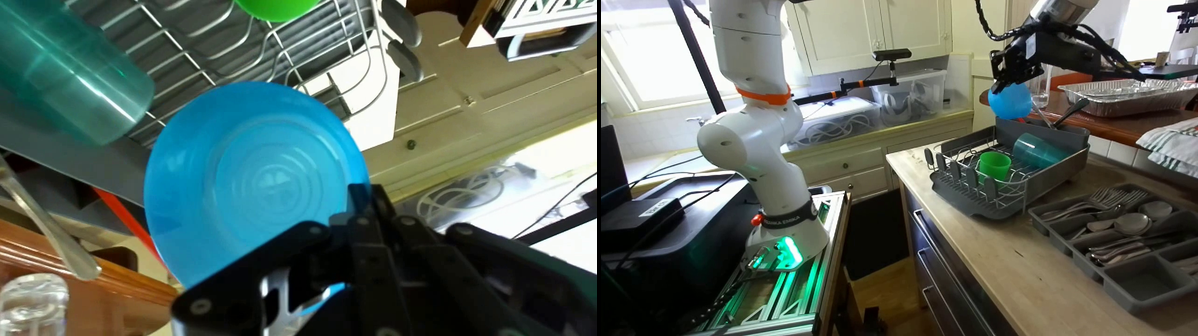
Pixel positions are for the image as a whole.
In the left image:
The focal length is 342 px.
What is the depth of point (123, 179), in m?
0.36
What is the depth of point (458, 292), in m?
0.08
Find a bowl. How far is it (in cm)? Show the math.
Position in the image: (261, 178)
Opposite edges: (145, 214), (343, 124)
Apparent span = √((343 - 145)² + (214 - 124)²) = 217 px
True span ≈ 11.2 cm
Depth = focal length × true span / apparent span = 342 × 11.2 / 217 = 17.7 cm
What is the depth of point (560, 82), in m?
1.14
